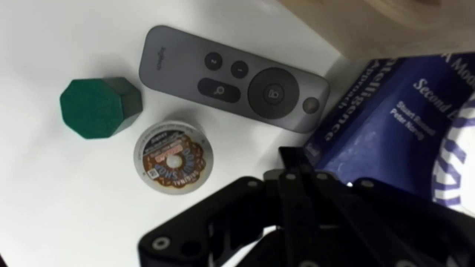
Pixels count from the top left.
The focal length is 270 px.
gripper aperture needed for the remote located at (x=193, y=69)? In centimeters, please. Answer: 4.6 cm
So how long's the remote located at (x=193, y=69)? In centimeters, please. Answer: 14.1 cm
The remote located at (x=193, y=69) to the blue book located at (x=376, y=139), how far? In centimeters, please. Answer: 13.6 cm
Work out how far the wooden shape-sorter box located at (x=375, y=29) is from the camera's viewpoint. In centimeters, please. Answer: 13.8 cm
